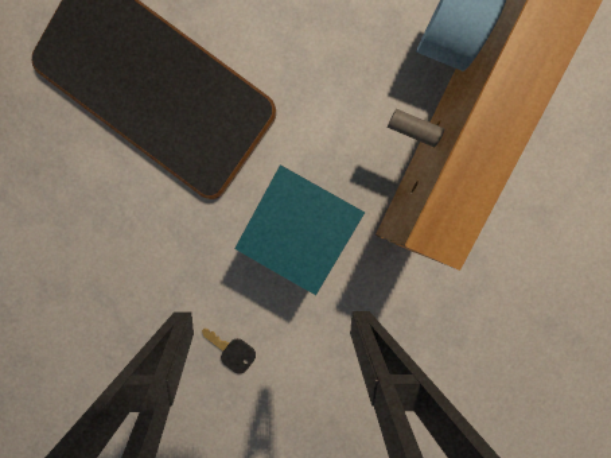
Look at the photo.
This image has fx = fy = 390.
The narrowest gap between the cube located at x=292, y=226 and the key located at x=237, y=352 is 2.3 inches.
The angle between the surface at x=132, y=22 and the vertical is 90°.
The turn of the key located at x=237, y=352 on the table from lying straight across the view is 37°.
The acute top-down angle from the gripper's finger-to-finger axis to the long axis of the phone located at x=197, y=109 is 37°.
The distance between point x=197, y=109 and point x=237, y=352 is 6.1 inches.
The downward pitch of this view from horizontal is 87°.
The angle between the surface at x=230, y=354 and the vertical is 89°.
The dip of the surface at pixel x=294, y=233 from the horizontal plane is 0°.
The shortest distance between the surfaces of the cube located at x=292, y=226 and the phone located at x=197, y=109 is 1.0 inches.
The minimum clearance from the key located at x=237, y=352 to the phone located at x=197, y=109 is 3.3 inches.
